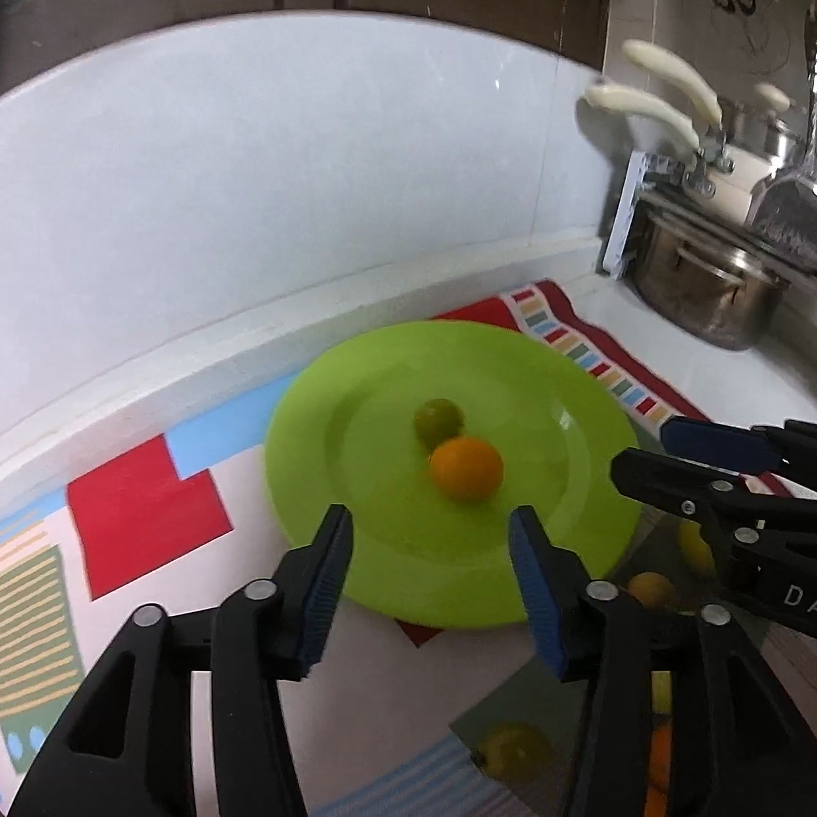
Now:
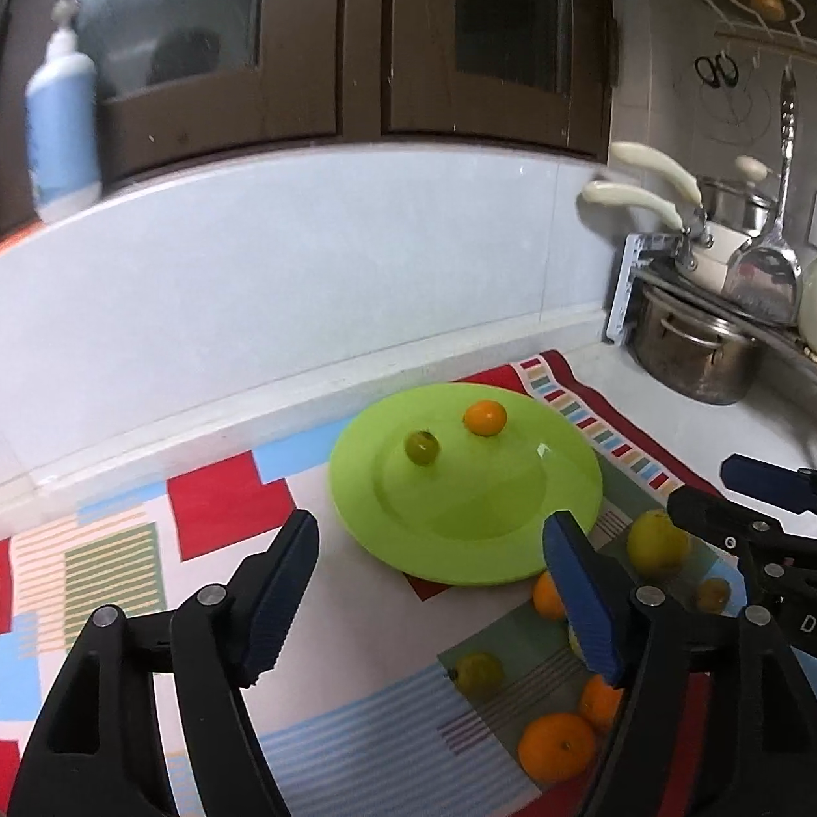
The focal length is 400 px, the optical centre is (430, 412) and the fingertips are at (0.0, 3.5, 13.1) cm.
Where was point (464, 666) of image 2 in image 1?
[495, 746]
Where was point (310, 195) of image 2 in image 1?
[230, 75]
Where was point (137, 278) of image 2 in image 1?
out of view
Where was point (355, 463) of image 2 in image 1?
[302, 443]
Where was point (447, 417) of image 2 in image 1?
[428, 370]
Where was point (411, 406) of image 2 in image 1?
[377, 356]
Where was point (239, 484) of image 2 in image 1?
[153, 483]
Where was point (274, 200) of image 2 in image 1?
[177, 79]
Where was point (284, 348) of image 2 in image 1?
[197, 287]
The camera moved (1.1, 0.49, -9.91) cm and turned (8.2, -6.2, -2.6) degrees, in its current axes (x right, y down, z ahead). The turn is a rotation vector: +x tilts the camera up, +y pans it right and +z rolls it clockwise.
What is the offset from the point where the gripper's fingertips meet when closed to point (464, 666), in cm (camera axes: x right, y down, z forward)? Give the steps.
Same point in image 1: (495, 746)
Lens distortion: too large to triangulate
Estimated depth ≈ 18.7 cm
Right of the camera ≈ 1.9 cm
Down from the camera ≈ 13.9 cm
Offset = (right, down, depth) - fingertips = (1.9, 13.9, 18.7) - (0.0, 3.5, 13.1) = (1.9, 10.4, 5.6) cm
Would the fingertips close on that exact spot? no
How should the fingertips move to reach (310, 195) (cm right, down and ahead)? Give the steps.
Same point in image 1: (230, 75)
Lens distortion: too large to triangulate
Estimated depth ≈ 26.3 cm
Right of the camera ≈ -9.2 cm
Down from the camera ≈ -16.6 cm
Offset = (right, down, depth) - fingertips = (-9.2, -16.6, 26.3) - (0.0, 3.5, 13.1) = (-9.2, -20.1, 13.2) cm
Would the fingertips close on that exact spot? no
